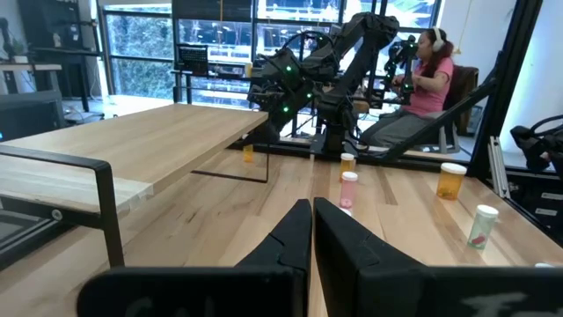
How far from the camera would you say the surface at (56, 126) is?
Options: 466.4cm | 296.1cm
296.1cm
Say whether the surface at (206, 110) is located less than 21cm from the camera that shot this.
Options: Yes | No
No
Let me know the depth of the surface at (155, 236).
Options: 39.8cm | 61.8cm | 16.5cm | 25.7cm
39.8cm
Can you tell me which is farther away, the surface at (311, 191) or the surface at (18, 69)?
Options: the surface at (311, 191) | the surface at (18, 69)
the surface at (18, 69)
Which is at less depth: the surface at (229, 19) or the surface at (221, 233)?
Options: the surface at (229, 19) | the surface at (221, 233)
the surface at (221, 233)
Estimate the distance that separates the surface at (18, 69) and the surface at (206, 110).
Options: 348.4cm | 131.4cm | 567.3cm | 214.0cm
348.4cm
